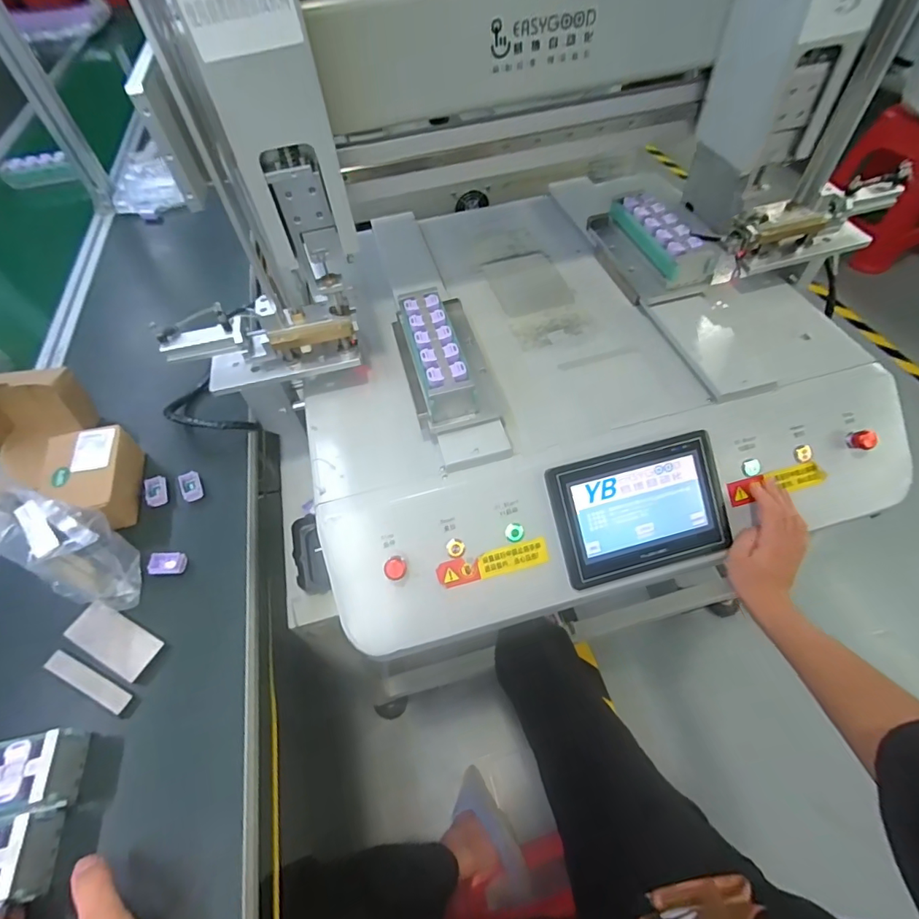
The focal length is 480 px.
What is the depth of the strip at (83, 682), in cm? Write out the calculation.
Opposite edges: (50, 656), (128, 707)
Actual size ≈ 9.3 cm
Size in pixels = √((128 - 50)² + (707 - 656)²) = 93 px
Depth = focal length · actual size / size in pixels = 480 · 9.3 / 93 = 48.0 cm
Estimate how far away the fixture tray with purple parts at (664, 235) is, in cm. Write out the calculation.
Opposite edges: (632, 194), (709, 283)
Actual size ≈ 17.2 cm
Size in pixels = √((709 - 632)² + (283 - 194)²) = 118 px
Depth = focal length · actual size / size in pixels = 480 · 17.2 / 118 = 70.0 cm
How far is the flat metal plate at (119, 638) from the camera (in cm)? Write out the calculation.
Opposite edges: (79, 615), (148, 665)
Actual size ≈ 9.0 cm
Size in pixels = √((148 - 79)² + (665 - 615)²) = 85 px
Depth = focal length · actual size / size in pixels = 480 · 9.0 / 85 = 50.8 cm
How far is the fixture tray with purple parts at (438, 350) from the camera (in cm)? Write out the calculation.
Opposite edges: (417, 292), (456, 421)
Actual size ≈ 16.5 cm
Size in pixels = √((456 - 417)² + (421 - 292)²) = 135 px
Depth = focal length · actual size / size in pixels = 480 · 16.5 / 135 = 58.7 cm
